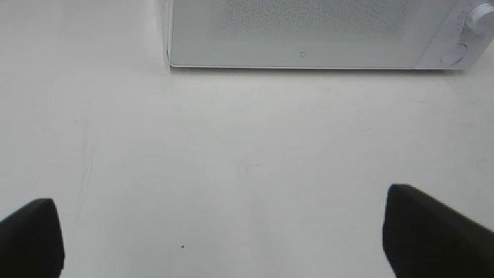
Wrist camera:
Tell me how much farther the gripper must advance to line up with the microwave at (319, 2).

The microwave is 37.9cm ahead.

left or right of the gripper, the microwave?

My answer: right.

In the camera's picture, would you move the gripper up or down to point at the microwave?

It's up.

